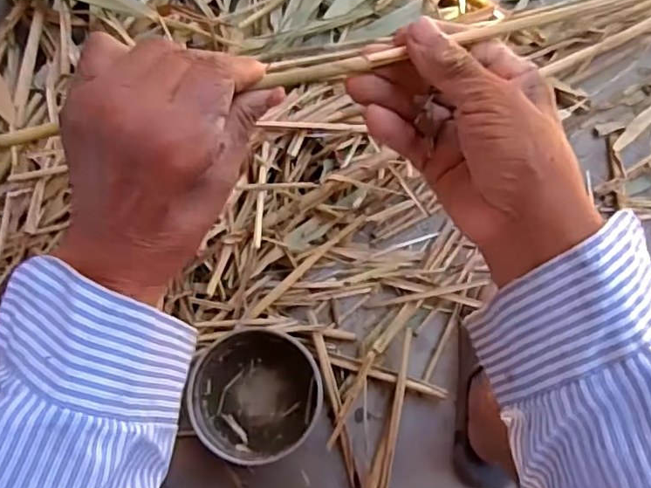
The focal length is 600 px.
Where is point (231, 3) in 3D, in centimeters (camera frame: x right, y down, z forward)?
(-13.7, -35.2, 89.5)

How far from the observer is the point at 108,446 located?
11.32 inches

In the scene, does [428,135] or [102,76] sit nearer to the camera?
[102,76]

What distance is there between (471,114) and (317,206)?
0.504 m

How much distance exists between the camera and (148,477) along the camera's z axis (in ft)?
1.066

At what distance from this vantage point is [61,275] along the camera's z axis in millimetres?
285

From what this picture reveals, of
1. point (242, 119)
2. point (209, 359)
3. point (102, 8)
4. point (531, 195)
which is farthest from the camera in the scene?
point (102, 8)

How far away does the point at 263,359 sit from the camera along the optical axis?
2.584ft

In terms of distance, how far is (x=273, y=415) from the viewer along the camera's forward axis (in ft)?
2.516

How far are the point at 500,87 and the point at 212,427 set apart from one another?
0.596 metres

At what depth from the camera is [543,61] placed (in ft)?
2.917

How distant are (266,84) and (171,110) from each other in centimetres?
6.4

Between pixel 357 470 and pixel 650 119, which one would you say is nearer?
pixel 357 470

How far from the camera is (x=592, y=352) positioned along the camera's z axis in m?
0.278

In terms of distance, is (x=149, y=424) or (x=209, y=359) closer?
(x=149, y=424)

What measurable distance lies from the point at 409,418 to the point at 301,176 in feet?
1.171

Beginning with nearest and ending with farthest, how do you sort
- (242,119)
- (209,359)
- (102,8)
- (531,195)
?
(531,195) < (242,119) < (209,359) < (102,8)

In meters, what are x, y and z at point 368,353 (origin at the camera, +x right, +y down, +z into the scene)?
(0.057, 0.144, 0.779)

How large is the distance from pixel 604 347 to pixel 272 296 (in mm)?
561

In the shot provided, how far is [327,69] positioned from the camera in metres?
0.316

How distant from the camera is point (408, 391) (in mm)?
802

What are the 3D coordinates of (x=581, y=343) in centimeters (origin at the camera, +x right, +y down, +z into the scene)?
(12.2, 4.7, 28.1)

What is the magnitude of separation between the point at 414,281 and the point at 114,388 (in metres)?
0.572
